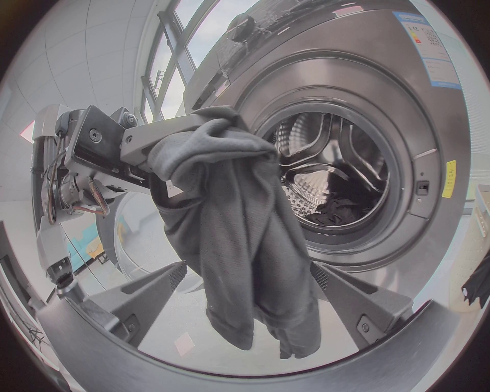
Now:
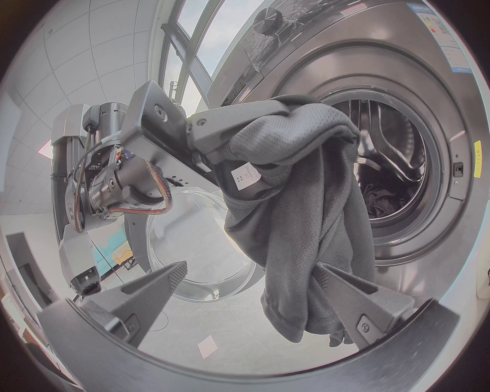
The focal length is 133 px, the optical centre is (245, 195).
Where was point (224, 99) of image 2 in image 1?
[197, 99]
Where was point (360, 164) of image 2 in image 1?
[329, 173]
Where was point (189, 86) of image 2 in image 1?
[175, 77]
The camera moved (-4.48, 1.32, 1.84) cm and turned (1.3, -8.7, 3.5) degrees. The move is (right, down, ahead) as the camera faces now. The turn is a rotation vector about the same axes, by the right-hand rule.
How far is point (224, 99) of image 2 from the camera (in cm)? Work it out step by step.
Match in image 1: (197, 99)
Lens distortion: too large to triangulate
Depth by eye ~ 30.0 cm
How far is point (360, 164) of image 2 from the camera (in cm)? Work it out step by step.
Match in image 1: (329, 173)
Lens distortion: too large to triangulate
Depth by eye ~ 39.3 cm
